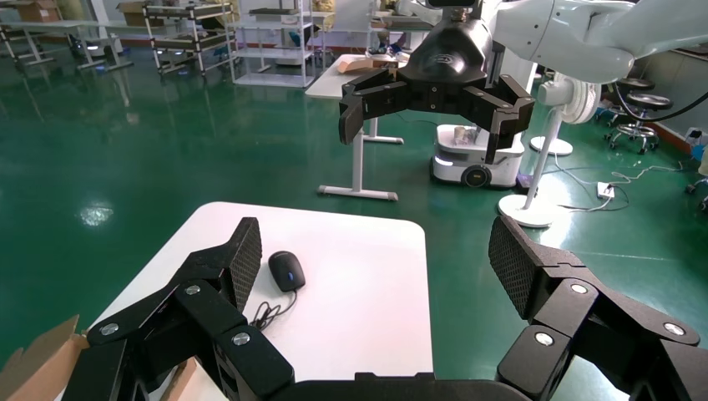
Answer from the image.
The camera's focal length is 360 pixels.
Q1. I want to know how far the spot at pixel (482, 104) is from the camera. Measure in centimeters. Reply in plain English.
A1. Relative to the camera, the spot at pixel (482, 104) sits at a depth of 47.7 centimeters.

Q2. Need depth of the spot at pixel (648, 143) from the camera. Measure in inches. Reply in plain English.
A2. In this image, the depth of the spot at pixel (648, 143) is roughly 124.4 inches.

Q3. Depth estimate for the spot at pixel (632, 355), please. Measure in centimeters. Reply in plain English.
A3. The range from the camera to the spot at pixel (632, 355) is 9.6 centimeters.

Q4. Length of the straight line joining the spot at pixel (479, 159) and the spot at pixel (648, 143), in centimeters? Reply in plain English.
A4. From the spot at pixel (479, 159) to the spot at pixel (648, 143) it is 176.6 centimeters.

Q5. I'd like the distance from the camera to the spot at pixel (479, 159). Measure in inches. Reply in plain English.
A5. The spot at pixel (479, 159) has a depth from the camera of 103.7 inches.

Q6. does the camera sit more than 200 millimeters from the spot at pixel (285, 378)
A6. No

